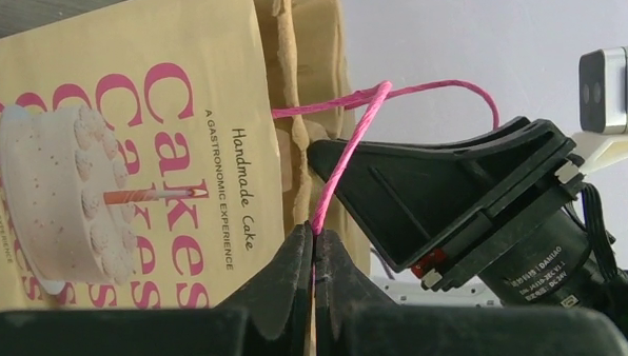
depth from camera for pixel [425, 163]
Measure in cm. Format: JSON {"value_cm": 22}
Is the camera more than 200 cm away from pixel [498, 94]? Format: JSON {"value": false}
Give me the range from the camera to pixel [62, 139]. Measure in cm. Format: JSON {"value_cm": 27}
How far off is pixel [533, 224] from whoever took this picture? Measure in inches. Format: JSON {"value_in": 8}
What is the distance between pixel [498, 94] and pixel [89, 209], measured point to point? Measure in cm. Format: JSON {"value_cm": 73}
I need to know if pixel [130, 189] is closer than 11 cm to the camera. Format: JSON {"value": false}
